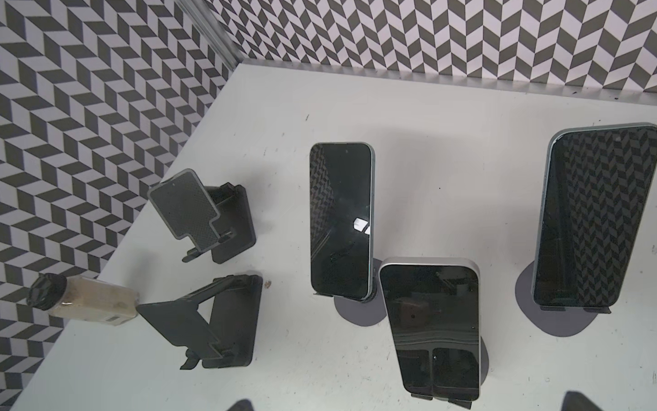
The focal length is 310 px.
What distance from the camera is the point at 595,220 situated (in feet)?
0.620

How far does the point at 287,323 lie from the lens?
0.402m

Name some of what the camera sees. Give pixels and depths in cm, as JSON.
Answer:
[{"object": "small bottle", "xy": [81, 304], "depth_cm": 45.4}]

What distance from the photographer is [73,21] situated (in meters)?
0.582

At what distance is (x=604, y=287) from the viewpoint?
20.2cm

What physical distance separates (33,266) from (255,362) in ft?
1.291

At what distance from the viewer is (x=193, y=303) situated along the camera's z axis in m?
0.350

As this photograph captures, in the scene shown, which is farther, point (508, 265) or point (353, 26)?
point (353, 26)

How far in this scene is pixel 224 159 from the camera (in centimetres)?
61.0

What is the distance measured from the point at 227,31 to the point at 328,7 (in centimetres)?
26.4

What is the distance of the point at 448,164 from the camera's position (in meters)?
0.413

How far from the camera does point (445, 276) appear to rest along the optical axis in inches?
7.29

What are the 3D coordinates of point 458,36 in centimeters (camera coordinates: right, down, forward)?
(18.6, -22.3, 43.0)

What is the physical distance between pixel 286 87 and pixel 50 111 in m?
0.342

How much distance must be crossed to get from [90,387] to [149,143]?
15.36 inches

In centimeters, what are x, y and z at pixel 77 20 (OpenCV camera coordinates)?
(-35.9, -24.9, 58.5)

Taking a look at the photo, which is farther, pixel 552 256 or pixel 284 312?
pixel 284 312

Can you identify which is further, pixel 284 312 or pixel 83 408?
pixel 83 408
